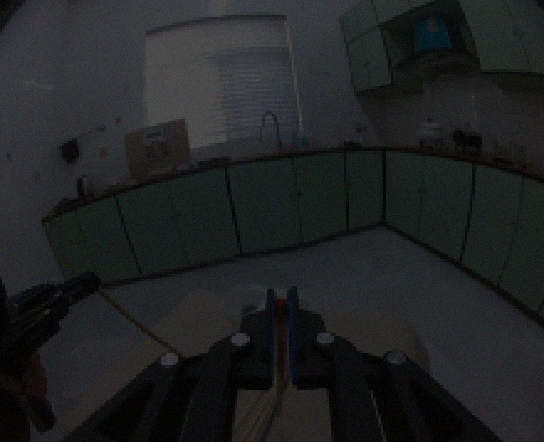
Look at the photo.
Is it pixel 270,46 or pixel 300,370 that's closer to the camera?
That would be pixel 300,370.
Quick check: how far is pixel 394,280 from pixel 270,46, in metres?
roughly 2.37 metres
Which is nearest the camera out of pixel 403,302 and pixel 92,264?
Pixel 403,302 sits closer.
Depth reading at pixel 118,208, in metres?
Around 1.46 metres.
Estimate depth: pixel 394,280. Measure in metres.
1.28 metres, roughly.
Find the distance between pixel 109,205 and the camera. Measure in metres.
1.44 metres from the camera.
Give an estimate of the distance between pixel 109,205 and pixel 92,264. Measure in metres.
Approximately 0.58 metres.
